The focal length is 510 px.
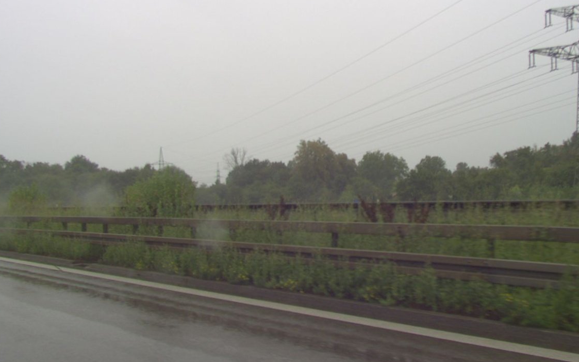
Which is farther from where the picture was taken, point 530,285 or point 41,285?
point 41,285

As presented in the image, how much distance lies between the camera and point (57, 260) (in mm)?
14131

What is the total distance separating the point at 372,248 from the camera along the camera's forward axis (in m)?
9.15

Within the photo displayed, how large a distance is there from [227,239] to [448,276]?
15.8ft

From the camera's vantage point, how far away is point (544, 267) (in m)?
5.99

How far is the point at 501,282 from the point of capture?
251 inches

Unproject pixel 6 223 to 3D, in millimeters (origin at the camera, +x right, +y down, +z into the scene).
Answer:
(-9823, 1434, 18235)

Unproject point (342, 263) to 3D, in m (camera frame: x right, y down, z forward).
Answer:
(0.84, 1.27, 8.06)

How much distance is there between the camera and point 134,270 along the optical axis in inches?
448

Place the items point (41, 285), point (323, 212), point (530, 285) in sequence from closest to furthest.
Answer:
point (530, 285)
point (323, 212)
point (41, 285)

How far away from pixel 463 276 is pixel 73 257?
35.1 feet

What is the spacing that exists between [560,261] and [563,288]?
0.38 metres

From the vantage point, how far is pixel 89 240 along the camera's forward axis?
13831 mm

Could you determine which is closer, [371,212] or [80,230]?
[371,212]

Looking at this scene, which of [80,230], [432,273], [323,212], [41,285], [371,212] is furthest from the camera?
[41,285]

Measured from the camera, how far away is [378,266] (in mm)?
7592

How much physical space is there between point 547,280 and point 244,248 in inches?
212

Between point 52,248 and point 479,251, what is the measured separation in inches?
489

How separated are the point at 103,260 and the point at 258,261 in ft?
17.8

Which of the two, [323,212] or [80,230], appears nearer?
[323,212]

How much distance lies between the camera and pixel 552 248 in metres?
6.36

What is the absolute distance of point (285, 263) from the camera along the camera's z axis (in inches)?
346

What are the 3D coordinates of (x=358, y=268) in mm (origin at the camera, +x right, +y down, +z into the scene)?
(1070, 1303, 7828)
